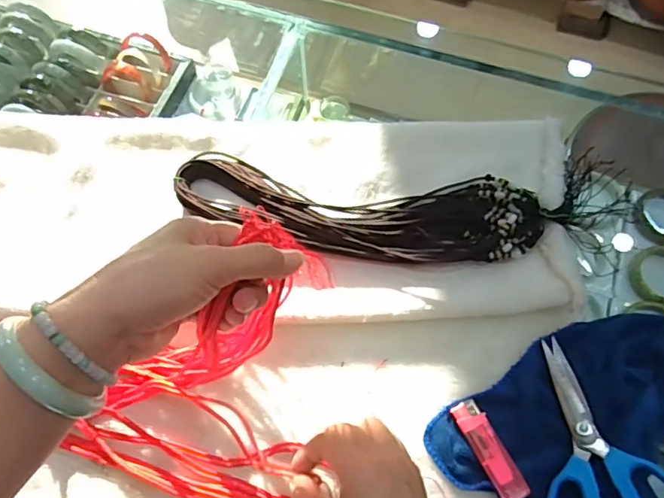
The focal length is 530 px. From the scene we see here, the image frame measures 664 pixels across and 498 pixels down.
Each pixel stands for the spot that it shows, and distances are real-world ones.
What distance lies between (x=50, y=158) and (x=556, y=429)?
50.9 centimetres

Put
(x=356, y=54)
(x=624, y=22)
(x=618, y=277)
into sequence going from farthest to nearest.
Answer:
(x=624, y=22), (x=356, y=54), (x=618, y=277)

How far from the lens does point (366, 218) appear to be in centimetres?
47.3

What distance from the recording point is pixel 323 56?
2.322ft

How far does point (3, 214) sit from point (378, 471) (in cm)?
40.6

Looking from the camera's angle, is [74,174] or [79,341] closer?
[79,341]

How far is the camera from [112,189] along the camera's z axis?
49.2 centimetres

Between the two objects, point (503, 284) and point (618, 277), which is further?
point (618, 277)

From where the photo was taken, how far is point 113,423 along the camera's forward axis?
1.409 feet

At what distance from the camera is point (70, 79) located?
2.125ft

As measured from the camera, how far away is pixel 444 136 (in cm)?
50.7

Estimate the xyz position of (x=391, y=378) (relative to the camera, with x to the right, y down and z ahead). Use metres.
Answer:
(0.049, 0.108, 0.436)

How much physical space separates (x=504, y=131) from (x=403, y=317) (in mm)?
206

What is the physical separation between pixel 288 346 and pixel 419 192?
7.19 inches

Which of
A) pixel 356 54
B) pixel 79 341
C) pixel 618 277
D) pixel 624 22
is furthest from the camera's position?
pixel 624 22

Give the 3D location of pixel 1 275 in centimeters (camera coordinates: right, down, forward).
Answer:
(-29.3, 2.4, 46.4)

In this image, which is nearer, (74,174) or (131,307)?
(131,307)

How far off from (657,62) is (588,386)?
1.57 m

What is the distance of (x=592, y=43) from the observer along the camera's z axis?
65.08 inches

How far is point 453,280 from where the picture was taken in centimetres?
44.8

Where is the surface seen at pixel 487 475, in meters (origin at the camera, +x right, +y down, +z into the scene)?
(0.120, 0.174, 0.404)

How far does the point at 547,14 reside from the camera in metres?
1.65

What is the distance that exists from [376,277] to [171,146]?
0.777 ft
